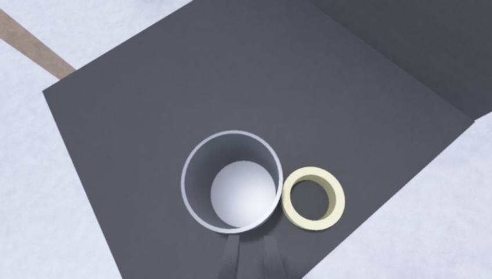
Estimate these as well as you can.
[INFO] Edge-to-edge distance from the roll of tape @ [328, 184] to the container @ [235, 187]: 0.4 centimetres
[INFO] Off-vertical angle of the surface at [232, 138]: 0 degrees
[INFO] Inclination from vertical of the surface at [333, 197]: 1 degree
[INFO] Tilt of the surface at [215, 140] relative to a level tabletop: 89 degrees
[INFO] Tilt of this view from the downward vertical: 22 degrees
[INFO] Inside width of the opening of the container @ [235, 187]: 12.9 centimetres
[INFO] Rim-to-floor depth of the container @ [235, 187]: 14.1 centimetres
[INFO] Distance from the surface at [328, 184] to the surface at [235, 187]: 17.2 centimetres
